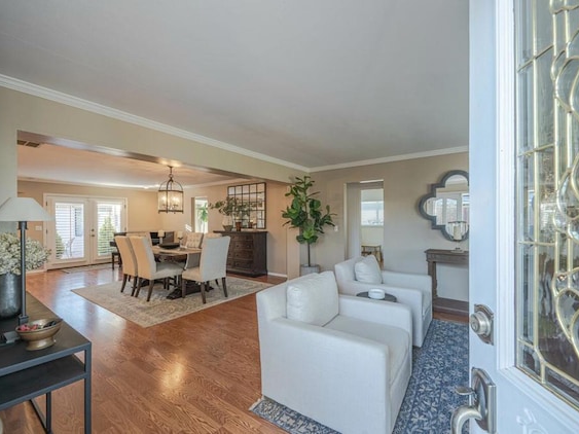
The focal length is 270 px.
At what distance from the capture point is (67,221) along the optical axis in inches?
308

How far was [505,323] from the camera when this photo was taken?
0.56 metres

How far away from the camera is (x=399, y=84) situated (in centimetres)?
222

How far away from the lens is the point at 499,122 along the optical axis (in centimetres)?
57

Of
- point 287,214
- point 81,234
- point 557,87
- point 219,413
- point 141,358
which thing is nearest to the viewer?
point 557,87

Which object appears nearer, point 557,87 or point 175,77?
point 557,87

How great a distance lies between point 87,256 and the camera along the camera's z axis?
26.6 ft

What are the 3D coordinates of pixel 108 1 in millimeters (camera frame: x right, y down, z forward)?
(-916, -1098, 1443)

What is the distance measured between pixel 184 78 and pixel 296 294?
6.17ft

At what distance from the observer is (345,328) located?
2.15 metres

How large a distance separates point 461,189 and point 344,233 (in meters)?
2.18

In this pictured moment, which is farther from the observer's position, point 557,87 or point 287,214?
point 287,214

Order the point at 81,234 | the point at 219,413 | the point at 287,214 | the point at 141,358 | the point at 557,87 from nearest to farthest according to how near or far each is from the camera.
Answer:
the point at 557,87, the point at 219,413, the point at 141,358, the point at 287,214, the point at 81,234

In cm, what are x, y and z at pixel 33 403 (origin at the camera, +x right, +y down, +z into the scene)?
(-185, 136, 208)

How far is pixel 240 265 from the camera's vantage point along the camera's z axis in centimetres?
653

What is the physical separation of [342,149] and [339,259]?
2263mm

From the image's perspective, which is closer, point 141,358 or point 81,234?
point 141,358

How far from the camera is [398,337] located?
2002 mm

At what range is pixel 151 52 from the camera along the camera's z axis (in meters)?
1.87

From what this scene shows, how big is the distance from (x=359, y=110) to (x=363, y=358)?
7.54ft

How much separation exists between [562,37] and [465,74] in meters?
1.92

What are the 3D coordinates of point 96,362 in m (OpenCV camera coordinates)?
(-1.79, 1.35, 2.64)

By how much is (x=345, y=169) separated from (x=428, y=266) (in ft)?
7.67
